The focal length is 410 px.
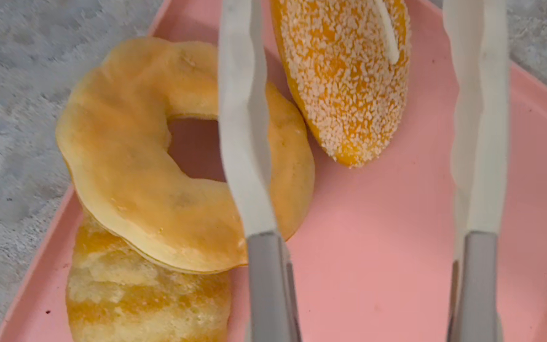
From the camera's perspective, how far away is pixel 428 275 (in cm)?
22.6

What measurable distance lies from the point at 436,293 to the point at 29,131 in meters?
0.23

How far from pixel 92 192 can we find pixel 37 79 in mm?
101

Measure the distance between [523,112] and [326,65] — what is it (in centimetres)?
13.4

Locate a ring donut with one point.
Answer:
(142, 166)

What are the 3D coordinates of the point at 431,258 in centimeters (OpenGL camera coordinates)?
(9.2, -4.7, -22.8)

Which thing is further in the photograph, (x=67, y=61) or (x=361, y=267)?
(x=67, y=61)

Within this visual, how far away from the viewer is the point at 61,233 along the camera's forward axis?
234 mm

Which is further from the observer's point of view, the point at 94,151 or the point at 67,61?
the point at 67,61

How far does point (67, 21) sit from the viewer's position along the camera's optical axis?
0.859ft

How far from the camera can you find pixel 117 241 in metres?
0.20

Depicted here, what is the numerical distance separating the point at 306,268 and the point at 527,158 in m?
0.15

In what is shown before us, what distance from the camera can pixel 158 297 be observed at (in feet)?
0.62

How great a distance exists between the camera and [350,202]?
23.5 centimetres

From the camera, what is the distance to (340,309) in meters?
0.23

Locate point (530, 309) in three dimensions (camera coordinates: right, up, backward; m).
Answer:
(0.158, -0.077, -0.220)

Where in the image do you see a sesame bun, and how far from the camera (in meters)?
(338,40), 0.200 meters

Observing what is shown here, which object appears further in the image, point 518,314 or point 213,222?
point 518,314

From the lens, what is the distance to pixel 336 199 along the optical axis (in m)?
0.23
